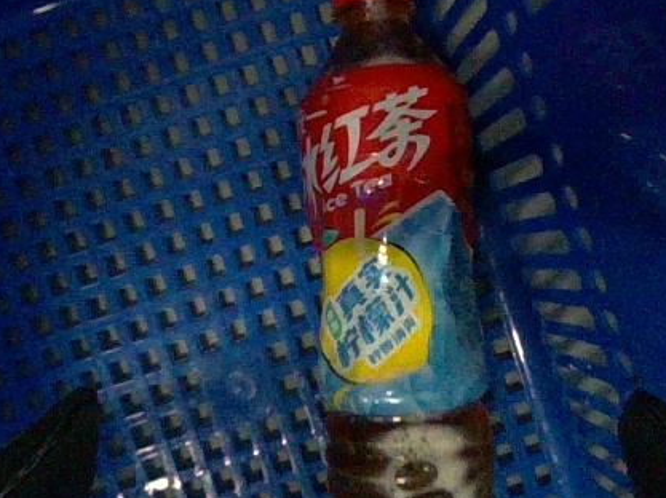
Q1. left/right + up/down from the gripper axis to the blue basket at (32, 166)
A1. left: 12.7 cm, down: 3.0 cm

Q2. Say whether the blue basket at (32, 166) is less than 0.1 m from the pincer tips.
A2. nope

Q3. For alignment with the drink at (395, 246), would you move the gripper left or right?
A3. right

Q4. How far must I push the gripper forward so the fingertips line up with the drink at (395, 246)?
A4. 12.3 cm

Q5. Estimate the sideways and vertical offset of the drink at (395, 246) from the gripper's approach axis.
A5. right: 2.4 cm, down: 3.6 cm

